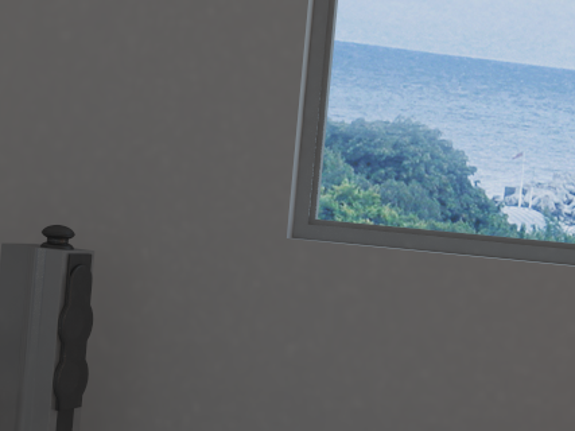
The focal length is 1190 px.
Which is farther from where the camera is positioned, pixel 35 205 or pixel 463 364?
pixel 35 205

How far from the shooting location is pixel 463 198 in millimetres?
3961

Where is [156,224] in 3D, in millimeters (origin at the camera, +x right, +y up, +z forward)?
(-439, -30, 4011)

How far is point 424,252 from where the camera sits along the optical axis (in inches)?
152

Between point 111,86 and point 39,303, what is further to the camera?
point 111,86

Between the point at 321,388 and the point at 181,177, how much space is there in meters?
0.84

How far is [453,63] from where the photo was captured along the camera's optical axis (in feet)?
13.0

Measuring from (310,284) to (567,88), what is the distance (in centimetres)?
105

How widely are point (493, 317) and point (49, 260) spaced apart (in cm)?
141

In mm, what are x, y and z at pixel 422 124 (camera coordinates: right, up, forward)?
(448, 302, 3987)

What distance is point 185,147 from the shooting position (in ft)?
13.1

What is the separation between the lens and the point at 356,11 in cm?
403

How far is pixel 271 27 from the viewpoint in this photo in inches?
155

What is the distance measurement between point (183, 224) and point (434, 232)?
83cm

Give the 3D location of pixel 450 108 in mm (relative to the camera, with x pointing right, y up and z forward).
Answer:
(540, 354, 3971)

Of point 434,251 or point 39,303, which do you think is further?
point 434,251

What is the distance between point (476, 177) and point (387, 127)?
0.34 meters

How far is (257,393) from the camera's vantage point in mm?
3945

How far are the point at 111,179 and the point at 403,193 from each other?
0.98 meters

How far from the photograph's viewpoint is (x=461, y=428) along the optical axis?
3829 millimetres

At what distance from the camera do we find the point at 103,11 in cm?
405
